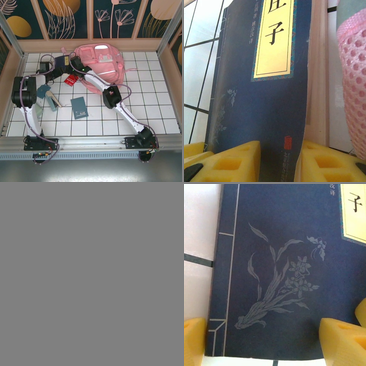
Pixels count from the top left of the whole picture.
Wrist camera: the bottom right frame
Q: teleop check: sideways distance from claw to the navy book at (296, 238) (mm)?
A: Right: 22 mm
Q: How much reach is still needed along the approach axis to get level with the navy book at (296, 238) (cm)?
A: 4.1 cm
